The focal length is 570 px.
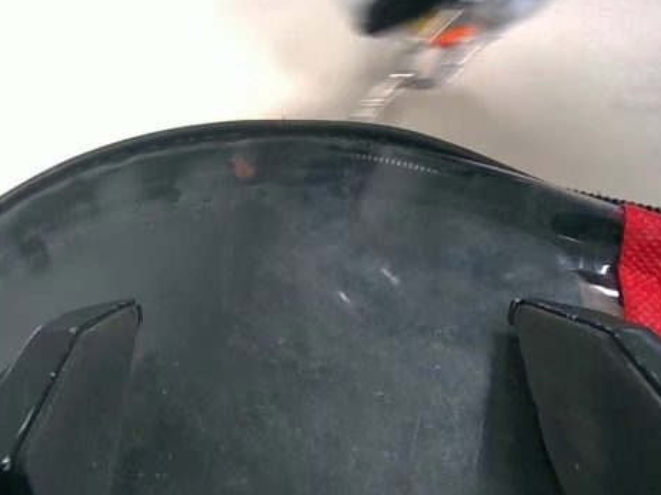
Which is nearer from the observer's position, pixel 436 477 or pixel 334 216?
pixel 436 477

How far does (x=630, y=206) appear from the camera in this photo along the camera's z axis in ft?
0.414

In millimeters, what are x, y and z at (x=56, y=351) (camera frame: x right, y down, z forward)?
(-35, 13, 69)

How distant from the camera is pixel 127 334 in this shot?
0.311 ft

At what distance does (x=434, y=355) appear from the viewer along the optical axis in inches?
4.15

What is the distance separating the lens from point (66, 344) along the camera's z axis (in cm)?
7.0

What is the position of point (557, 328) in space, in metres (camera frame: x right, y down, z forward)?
(0.036, 0.013, 0.094)

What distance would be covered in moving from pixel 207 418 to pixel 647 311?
0.089 meters

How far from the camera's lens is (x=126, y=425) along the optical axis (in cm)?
9.8

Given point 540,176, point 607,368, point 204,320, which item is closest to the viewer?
point 607,368

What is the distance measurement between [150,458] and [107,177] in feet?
0.218

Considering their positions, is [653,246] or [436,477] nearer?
[436,477]

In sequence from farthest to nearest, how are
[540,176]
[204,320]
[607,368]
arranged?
[540,176], [204,320], [607,368]

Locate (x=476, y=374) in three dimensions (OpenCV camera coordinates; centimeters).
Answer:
(2.6, 2.3, 10.4)

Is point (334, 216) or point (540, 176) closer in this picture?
point (334, 216)

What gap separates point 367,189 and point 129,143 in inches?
2.30

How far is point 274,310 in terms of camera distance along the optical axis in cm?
11.1

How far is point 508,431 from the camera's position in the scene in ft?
0.319

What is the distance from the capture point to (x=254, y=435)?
96 mm

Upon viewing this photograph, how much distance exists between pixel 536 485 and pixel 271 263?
0.063m

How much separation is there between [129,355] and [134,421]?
1.3 centimetres

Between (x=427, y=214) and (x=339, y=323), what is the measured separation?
34mm

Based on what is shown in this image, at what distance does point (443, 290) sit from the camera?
11.4 cm
